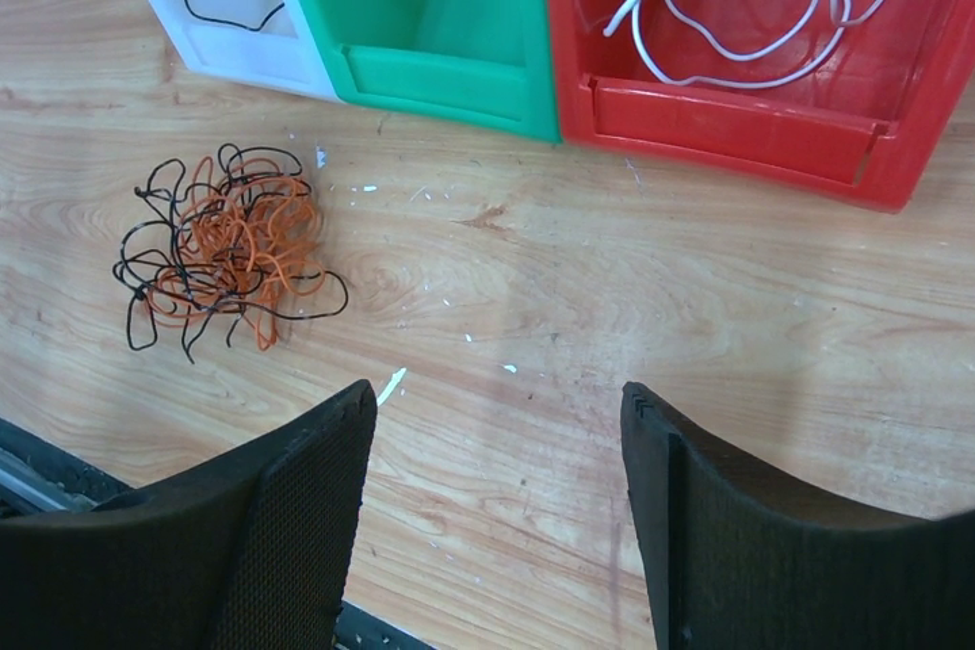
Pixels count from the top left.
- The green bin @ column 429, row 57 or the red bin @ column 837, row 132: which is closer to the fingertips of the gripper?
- the red bin
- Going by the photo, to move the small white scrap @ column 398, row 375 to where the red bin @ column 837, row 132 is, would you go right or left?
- right
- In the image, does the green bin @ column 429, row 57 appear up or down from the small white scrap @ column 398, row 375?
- up
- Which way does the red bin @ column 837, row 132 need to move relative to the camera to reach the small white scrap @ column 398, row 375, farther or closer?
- farther
